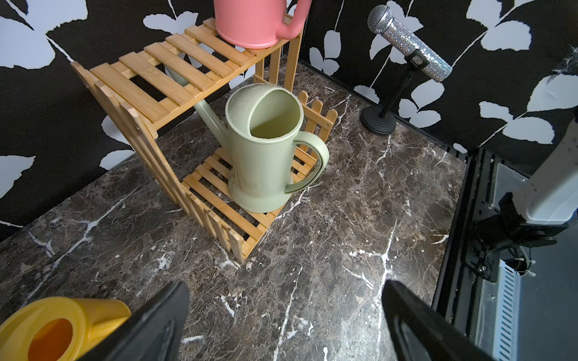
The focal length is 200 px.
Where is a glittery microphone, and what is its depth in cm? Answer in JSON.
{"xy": [409, 43], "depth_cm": 46.4}
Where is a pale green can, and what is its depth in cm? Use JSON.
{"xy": [262, 156], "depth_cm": 29.1}
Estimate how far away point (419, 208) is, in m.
0.512
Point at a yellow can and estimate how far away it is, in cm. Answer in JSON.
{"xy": [62, 328], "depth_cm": 24.3}
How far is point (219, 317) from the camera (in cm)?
35.1
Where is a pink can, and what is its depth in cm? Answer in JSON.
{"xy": [250, 22], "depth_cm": 24.7}
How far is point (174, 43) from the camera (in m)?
0.260
